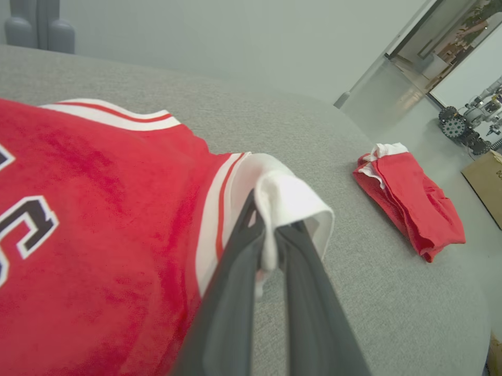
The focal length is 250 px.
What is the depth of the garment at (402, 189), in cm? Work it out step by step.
Real size ~ 13.5 cm
Edge pixels: (376, 158), (449, 244)
Size in pixels = sqrt((449 - 376)**2 + (244 - 158)**2) = 113 px
Depth = focal length * real size / size in pixels = 250 * 13.5 / 113 = 29.9 cm
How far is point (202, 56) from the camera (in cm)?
64.8
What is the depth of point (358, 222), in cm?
29.9
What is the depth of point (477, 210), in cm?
116.7
